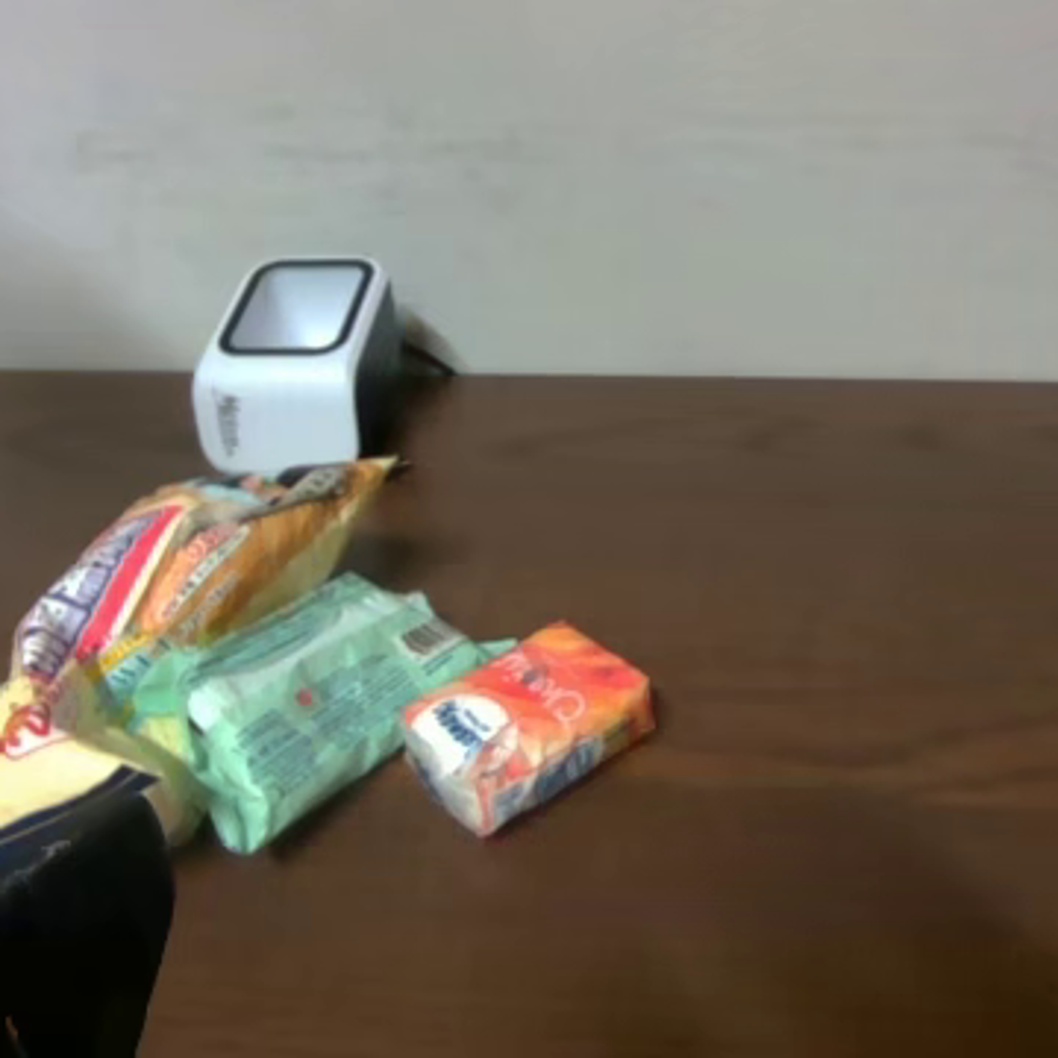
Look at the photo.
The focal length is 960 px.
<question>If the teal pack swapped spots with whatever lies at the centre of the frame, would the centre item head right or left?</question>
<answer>Left</answer>
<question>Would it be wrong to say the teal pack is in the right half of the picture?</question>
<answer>Yes</answer>
